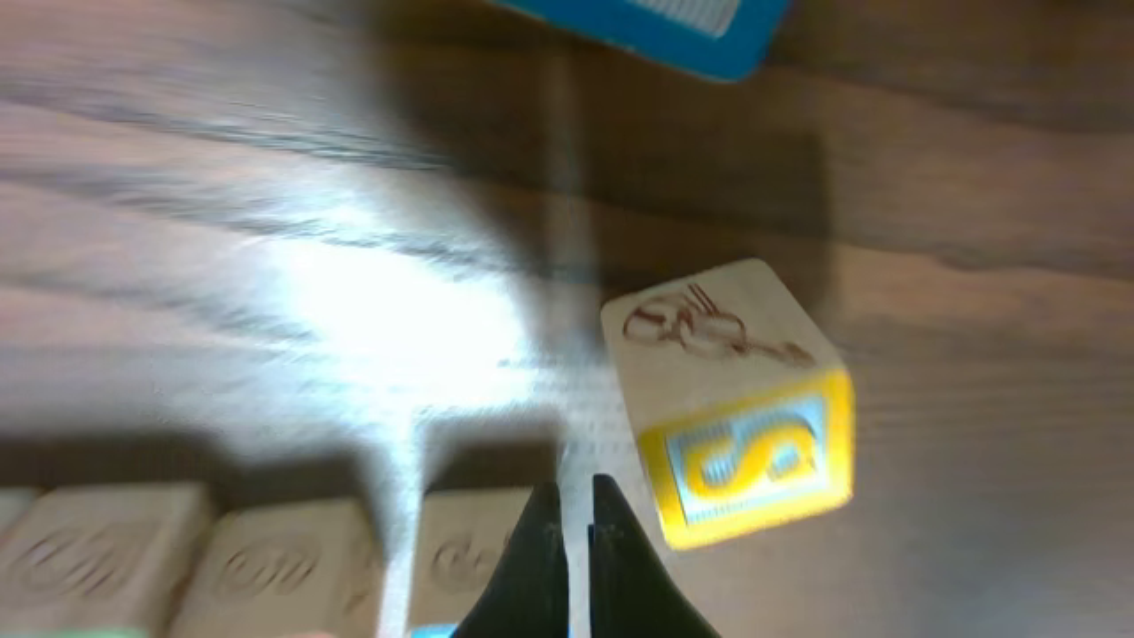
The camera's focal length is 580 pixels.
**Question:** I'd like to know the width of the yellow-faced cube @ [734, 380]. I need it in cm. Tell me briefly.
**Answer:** That'd be about 3.0 cm.

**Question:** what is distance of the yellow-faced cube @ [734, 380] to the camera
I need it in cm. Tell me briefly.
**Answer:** Roughly 8.0 cm from the viewpoint.

